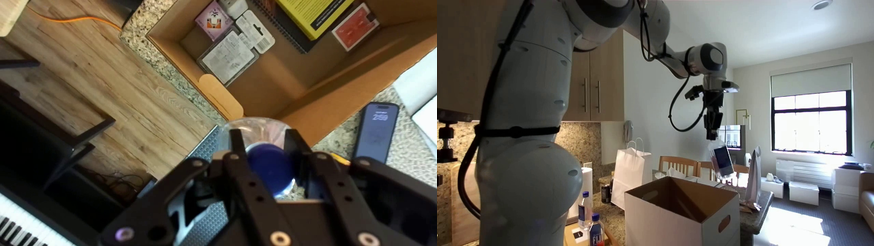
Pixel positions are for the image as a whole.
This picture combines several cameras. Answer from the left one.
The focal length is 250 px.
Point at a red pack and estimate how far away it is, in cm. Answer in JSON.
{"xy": [354, 26], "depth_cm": 58.9}
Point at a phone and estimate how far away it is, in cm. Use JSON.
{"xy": [376, 131], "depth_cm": 53.9}
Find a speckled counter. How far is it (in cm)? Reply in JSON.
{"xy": [336, 139], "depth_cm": 56.7}
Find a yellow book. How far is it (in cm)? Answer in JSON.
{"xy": [312, 17], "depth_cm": 56.3}
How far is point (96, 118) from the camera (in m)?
1.561
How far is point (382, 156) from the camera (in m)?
0.548
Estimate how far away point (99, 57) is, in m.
1.463
